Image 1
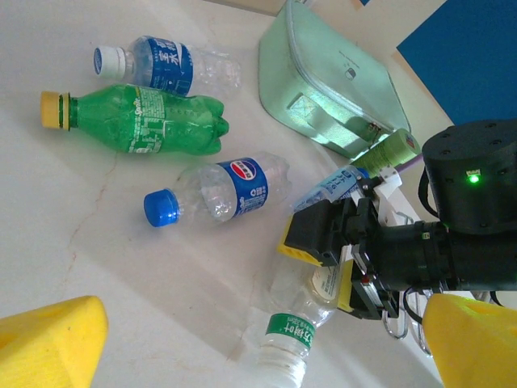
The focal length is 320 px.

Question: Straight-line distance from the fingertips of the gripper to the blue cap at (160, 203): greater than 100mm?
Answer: yes

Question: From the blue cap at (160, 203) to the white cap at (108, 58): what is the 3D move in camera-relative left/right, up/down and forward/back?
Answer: left 61mm; up 136mm; forward 37mm

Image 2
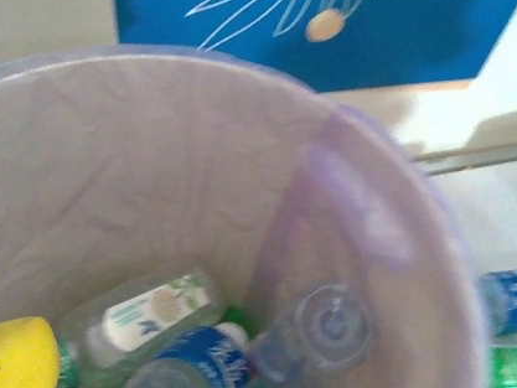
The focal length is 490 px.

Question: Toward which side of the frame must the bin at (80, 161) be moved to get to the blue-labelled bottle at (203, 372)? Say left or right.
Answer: right

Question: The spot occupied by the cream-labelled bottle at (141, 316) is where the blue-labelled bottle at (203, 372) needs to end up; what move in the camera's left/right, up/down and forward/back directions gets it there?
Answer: left 51mm; up 19mm; forward 44mm

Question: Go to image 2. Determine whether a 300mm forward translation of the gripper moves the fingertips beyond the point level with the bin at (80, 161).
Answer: yes

